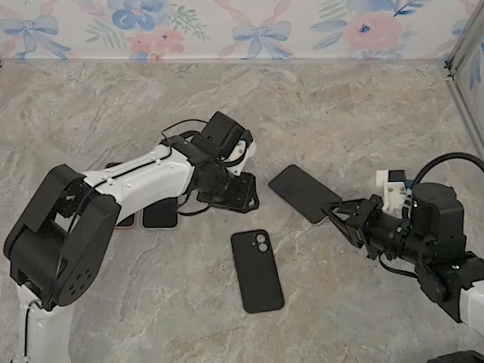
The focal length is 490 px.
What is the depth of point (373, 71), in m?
1.23
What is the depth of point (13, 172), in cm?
103.2
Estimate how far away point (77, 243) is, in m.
0.51
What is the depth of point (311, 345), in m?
0.82
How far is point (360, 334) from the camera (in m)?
0.83
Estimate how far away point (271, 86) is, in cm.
119.3
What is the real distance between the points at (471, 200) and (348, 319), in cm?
37.9
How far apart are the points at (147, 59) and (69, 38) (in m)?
0.20
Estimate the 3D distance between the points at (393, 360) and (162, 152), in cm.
53.3
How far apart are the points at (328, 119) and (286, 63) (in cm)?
19.8
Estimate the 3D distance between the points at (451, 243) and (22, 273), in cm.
55.4
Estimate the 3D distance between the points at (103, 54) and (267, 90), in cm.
42.9
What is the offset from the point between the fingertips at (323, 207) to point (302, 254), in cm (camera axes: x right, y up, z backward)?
-2.0, -10.5, -7.7
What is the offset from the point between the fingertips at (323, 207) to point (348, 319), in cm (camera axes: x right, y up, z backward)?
4.5, -19.8, -0.5
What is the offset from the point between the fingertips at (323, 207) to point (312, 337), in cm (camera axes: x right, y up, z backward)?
-2.4, -21.9, 1.9
